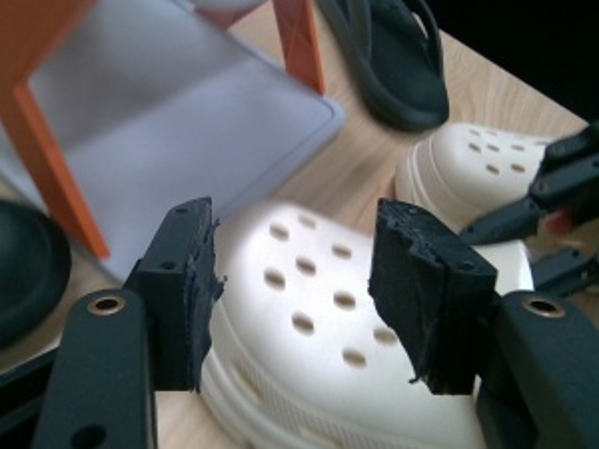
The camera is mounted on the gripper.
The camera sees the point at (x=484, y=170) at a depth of 29.1 cm.
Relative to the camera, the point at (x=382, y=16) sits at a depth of 46.3 cm.
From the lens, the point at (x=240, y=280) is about 17.8 cm away.
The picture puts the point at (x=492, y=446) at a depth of 7.0 cm.
